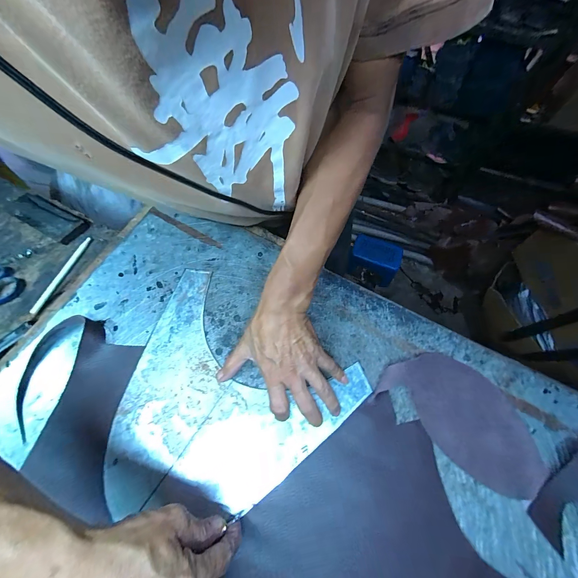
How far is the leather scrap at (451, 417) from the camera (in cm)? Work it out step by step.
Opposite edges: (393, 363), (540, 488)
Real size ≈ 24.3 cm
Apparent size = √((540 - 393)² + (488 - 363)²) = 193 px
Focal length ≈ 270 px
Depth = focal length × real size / apparent size = 270 × 24.3 / 193 = 34.0 cm
